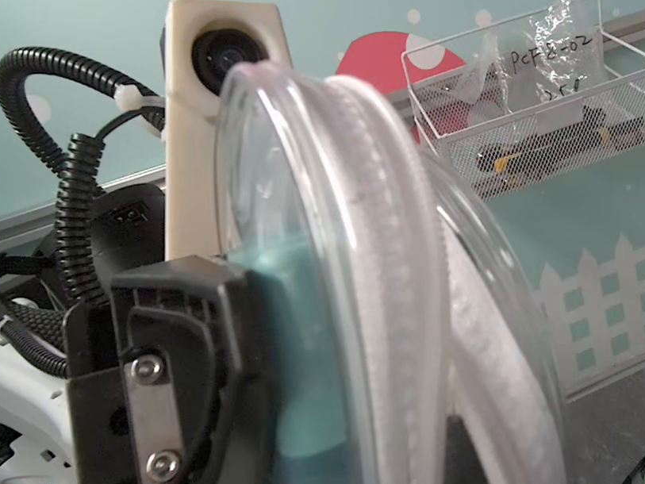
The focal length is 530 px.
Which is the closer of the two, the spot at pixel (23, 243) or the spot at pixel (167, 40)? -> The spot at pixel (167, 40).
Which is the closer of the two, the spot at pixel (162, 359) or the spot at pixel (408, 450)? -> The spot at pixel (408, 450).
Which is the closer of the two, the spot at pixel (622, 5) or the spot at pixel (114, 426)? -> The spot at pixel (114, 426).
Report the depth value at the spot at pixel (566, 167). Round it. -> ~0.53 metres.
